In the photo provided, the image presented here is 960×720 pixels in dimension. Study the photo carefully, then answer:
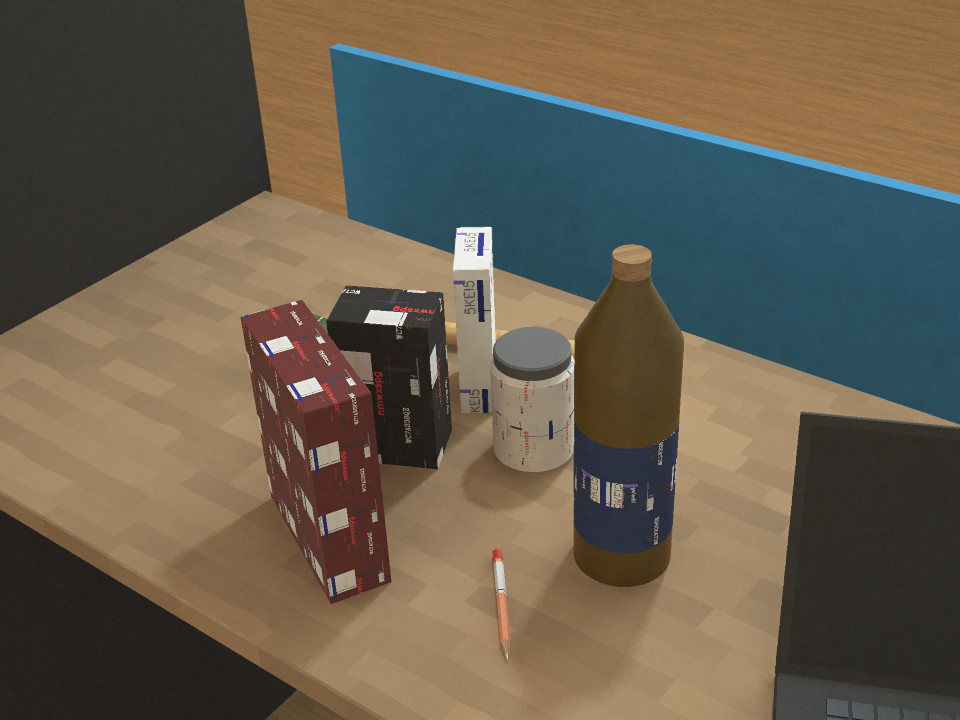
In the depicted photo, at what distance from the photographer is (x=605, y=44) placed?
483.0 cm

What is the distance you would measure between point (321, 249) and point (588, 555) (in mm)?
684

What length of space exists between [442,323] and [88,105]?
0.572 m

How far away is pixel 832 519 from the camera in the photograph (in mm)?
991

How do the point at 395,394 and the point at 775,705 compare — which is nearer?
the point at 775,705

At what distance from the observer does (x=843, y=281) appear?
149.7cm

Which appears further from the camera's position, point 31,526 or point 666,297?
point 666,297

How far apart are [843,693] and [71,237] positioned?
3.403ft

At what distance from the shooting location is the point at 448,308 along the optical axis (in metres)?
1.506

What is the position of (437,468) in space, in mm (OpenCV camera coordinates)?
(-42, 108, 1255)

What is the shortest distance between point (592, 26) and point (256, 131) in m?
3.498

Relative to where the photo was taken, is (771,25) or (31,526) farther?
(771,25)

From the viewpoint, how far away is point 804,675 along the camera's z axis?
1.005m

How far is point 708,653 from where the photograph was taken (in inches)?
41.13

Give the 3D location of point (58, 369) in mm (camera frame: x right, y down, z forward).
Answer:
(-477, 11, 1430)

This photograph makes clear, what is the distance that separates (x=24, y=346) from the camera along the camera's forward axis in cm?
147.2

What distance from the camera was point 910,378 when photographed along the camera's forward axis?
1.506 m

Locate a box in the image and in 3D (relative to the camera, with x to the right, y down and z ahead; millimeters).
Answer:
(474, 316), at (-6, -43, 1263)
